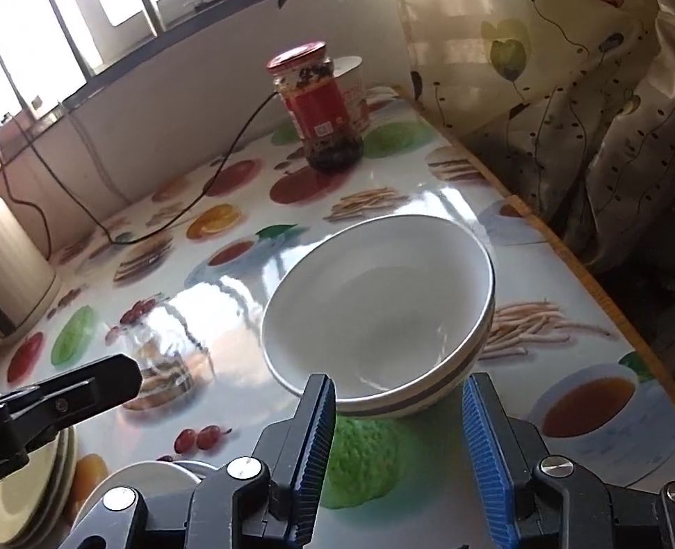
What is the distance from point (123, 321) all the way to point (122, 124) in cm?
37.5

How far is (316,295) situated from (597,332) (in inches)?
6.17

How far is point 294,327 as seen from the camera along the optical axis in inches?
8.50

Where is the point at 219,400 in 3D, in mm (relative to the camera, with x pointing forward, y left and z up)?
(280, 83, -86)

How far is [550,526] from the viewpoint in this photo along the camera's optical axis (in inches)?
2.37

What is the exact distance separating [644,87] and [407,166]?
0.963 ft

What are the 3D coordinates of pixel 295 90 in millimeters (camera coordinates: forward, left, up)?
(401, 46, 183)

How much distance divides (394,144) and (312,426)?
41.0cm

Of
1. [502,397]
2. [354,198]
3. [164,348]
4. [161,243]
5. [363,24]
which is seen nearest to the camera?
[502,397]

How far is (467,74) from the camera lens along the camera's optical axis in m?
0.470

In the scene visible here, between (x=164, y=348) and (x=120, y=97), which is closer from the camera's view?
(x=164, y=348)

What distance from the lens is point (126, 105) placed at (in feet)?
1.940

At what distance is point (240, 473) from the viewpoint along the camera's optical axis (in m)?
0.078

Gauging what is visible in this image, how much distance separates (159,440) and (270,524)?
247mm

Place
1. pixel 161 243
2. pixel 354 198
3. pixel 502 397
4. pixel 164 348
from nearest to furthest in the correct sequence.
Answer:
pixel 502 397, pixel 164 348, pixel 354 198, pixel 161 243

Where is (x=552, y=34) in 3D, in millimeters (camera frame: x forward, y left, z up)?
(394, -239, 282)

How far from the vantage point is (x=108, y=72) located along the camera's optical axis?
21.88 inches

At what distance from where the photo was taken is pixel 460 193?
340 millimetres

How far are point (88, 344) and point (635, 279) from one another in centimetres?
73.6

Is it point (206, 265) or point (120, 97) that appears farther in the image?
point (120, 97)

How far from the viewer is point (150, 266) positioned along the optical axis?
470 mm

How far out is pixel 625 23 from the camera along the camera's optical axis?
36.1cm
